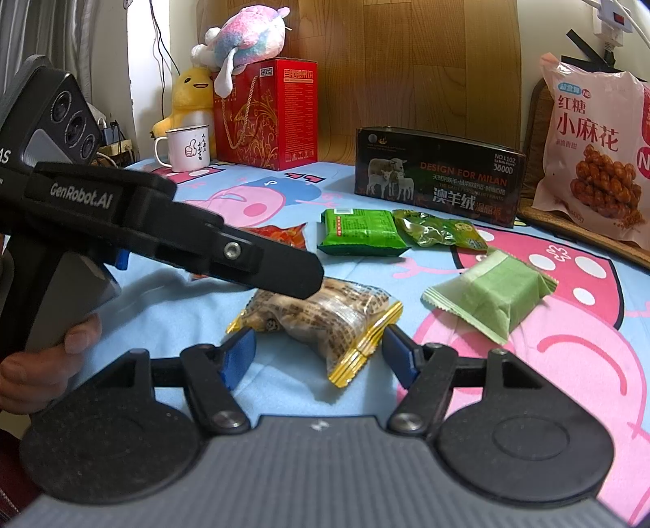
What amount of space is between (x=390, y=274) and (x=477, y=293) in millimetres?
66

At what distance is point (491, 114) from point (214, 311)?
1.506 ft

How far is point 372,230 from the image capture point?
23.0cm

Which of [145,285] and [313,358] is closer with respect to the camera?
[313,358]

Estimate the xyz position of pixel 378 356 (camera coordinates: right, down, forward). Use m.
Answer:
(0.029, 0.046, 0.137)

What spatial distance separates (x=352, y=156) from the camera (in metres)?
0.543

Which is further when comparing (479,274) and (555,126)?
(555,126)

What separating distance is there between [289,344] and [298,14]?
607 millimetres

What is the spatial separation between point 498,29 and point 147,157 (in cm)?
88.1

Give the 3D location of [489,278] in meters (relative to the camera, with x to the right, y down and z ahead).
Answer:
(0.108, 0.011, 0.167)

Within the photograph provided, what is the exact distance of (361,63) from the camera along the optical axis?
442 millimetres

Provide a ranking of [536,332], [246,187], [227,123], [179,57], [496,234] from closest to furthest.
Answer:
[536,332], [496,234], [246,187], [227,123], [179,57]

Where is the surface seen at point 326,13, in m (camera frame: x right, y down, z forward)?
(0.019, -0.457, 0.423)

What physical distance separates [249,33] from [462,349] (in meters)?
0.543

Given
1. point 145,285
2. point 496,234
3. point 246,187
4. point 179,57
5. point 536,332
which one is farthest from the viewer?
point 179,57

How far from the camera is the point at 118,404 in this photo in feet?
0.171

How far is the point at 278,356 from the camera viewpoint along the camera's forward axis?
15.1 cm

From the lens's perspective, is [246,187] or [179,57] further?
[179,57]

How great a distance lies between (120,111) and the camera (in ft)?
2.269

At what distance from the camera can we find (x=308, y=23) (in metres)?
0.452

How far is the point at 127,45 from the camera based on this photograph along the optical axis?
1.828 ft

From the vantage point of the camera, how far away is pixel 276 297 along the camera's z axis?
15.4cm

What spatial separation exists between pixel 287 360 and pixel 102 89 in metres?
1.098
